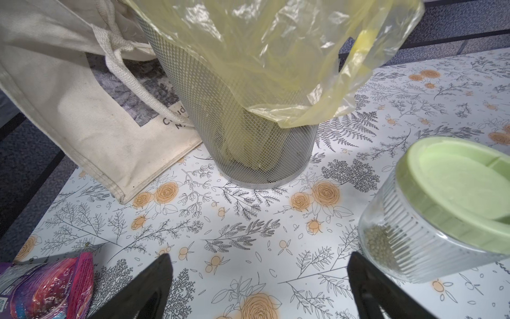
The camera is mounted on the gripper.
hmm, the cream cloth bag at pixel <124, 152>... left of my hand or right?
Left.
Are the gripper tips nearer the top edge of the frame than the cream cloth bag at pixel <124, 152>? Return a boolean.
False.
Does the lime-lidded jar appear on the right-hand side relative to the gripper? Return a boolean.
True
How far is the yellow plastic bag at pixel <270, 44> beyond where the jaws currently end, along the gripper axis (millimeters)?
Approx. 60 mm.
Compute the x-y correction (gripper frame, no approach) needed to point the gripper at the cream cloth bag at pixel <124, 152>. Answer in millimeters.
Left 211 mm, down 32 mm.
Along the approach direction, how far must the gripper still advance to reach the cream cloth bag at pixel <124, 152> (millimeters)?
Approx. 196 mm.
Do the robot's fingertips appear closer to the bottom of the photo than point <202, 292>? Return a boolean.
False.
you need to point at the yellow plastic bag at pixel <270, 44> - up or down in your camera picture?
Up.
